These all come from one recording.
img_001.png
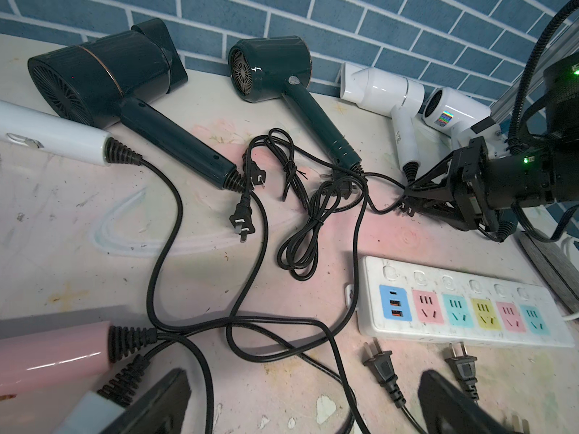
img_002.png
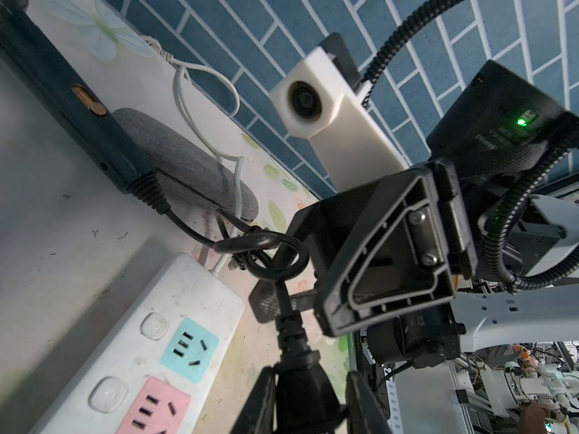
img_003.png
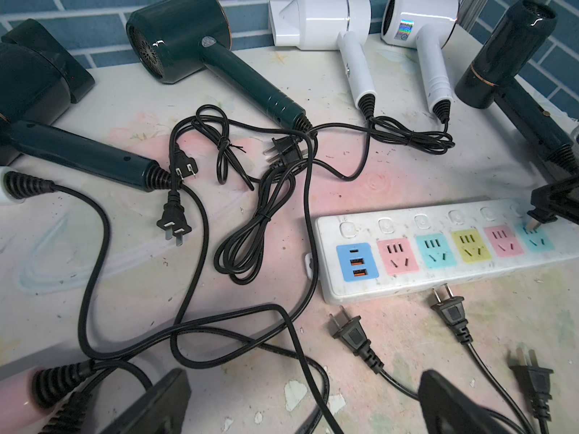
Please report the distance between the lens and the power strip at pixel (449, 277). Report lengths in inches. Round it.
~8 inches.
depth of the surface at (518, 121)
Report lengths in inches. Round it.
~13 inches.
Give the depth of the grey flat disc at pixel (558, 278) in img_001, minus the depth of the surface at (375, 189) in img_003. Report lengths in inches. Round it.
2 inches.
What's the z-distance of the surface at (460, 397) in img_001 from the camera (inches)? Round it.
~3 inches.
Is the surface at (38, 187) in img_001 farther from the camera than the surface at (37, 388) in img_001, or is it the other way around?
The surface at (38, 187) in img_001.
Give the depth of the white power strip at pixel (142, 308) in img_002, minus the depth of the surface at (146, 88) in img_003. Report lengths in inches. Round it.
-7 inches.
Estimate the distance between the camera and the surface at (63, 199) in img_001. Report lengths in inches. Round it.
~9 inches.
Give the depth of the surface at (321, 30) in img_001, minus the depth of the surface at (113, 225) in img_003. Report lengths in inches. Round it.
6 inches.
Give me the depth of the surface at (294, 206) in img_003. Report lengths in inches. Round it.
~11 inches.
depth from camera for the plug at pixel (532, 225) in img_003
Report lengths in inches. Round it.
~10 inches.
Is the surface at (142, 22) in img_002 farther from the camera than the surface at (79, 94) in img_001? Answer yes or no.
Yes.
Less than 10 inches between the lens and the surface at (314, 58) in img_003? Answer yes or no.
No.
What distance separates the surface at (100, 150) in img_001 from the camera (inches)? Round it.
~10 inches.
